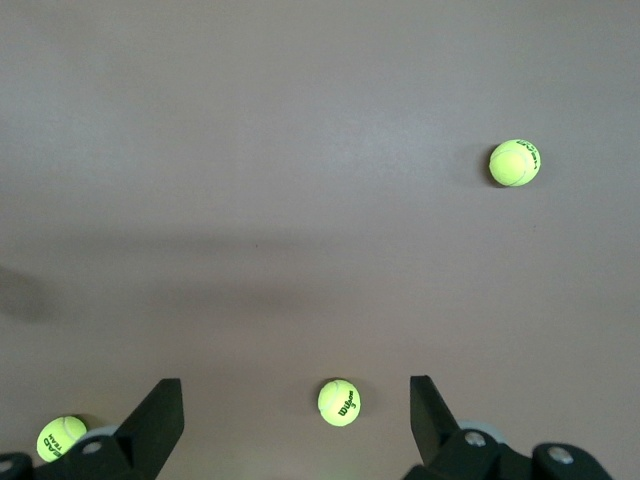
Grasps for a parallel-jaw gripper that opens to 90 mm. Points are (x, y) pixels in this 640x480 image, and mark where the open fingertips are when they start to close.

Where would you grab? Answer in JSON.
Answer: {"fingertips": [[510, 134], [512, 192]]}

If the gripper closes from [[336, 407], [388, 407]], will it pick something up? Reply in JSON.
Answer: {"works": false, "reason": "finger_hits_object"}

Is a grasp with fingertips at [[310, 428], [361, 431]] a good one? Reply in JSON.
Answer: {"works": false, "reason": "misses"}

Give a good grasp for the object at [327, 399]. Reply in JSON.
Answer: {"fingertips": [[312, 401], [365, 399]]}

